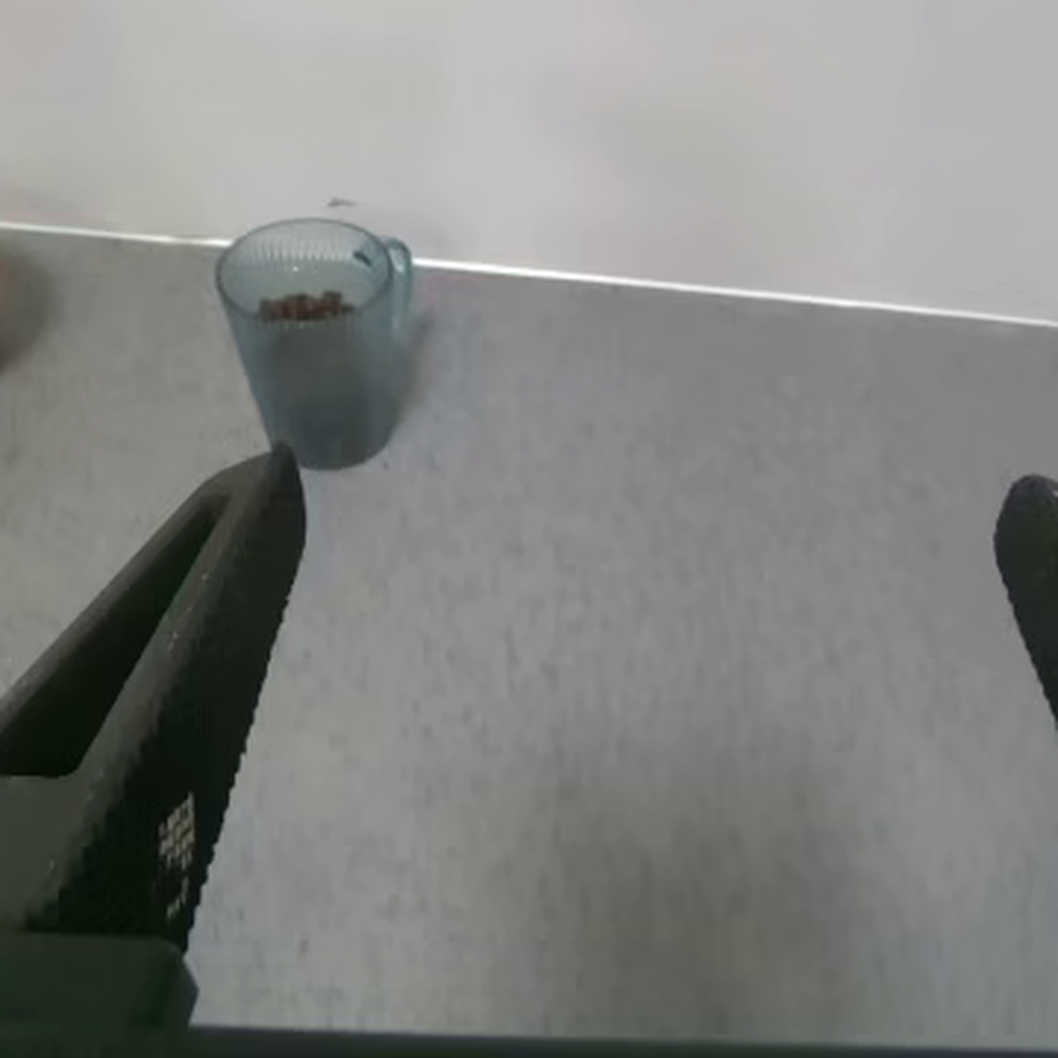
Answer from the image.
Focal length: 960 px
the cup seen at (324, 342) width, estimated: 8 cm
